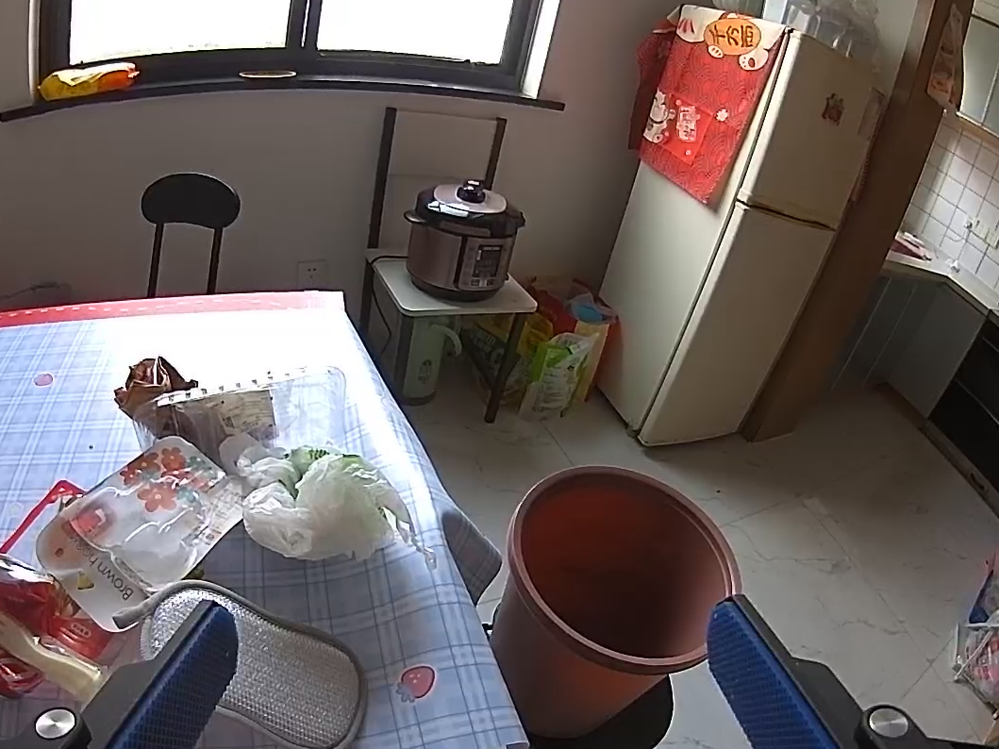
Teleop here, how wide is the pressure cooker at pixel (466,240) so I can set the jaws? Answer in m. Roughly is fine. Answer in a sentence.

Side to side, the width of the pressure cooker at pixel (466,240) is about 0.3m.

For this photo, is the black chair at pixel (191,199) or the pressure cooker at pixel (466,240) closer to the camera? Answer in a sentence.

Between the black chair at pixel (191,199) and the pressure cooker at pixel (466,240), the lens is nearest to the black chair.

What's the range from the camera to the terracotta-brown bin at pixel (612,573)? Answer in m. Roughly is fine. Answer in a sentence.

Measured from the camera, the terracotta-brown bin at pixel (612,573) is 0.7m away.

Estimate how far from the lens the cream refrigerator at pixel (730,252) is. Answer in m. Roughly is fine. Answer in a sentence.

The camera's distance to the cream refrigerator at pixel (730,252) comes out to 1.4m.

